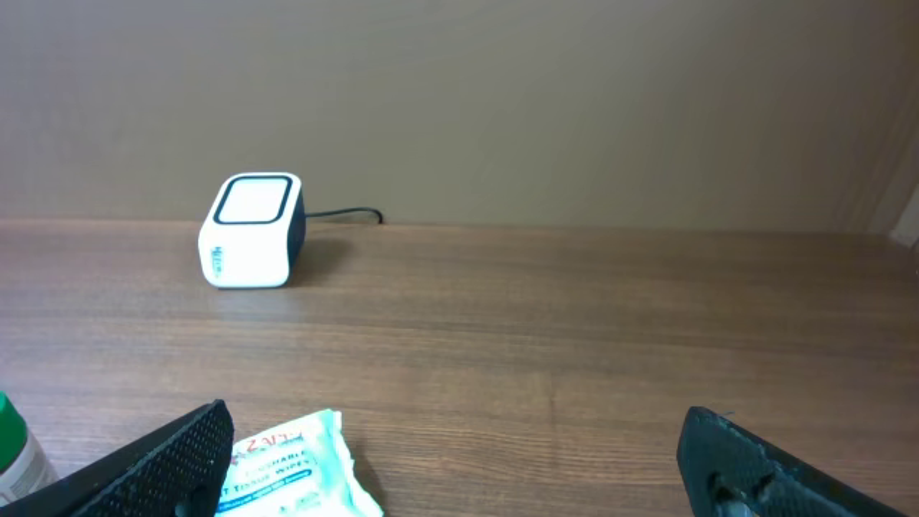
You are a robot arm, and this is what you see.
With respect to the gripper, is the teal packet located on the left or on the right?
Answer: Left.
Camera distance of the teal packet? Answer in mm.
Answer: 255 mm.
